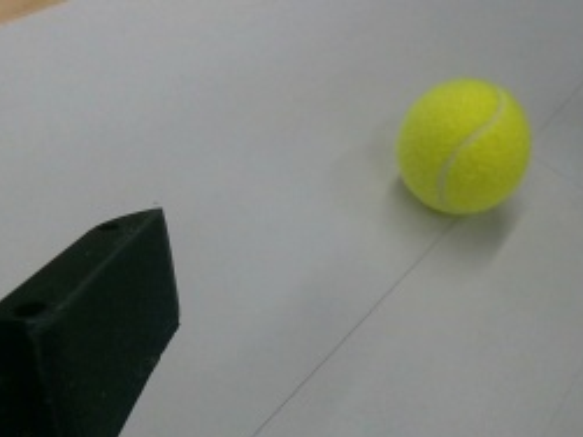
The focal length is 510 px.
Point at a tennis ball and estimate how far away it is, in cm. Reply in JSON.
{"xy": [465, 142], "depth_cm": 22.9}
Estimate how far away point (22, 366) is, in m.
0.064
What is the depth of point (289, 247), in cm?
25.2
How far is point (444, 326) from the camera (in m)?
0.239
